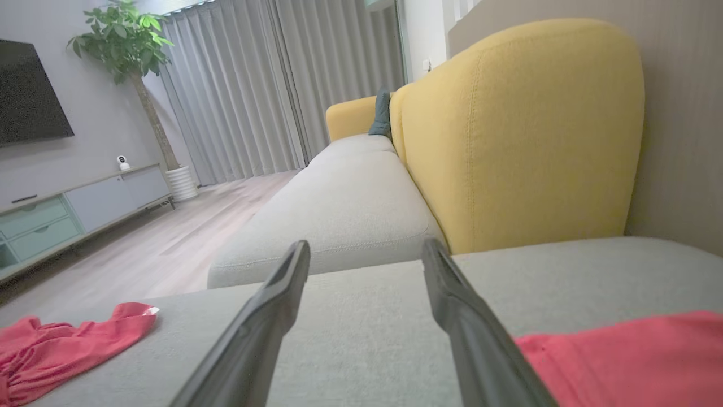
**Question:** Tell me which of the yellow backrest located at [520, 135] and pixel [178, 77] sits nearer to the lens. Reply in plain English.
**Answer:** The yellow backrest located at [520, 135], by the look of it.

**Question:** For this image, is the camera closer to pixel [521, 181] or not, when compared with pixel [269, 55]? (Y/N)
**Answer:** Y.

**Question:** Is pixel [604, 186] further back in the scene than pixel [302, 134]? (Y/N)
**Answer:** N.

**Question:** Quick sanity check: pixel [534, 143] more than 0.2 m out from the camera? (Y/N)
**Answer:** Y.

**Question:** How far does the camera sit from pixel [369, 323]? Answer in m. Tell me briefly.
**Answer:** 0.296 m, roughly.

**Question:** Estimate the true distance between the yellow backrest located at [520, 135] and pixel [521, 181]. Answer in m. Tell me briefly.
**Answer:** Roughly 0.075 m.

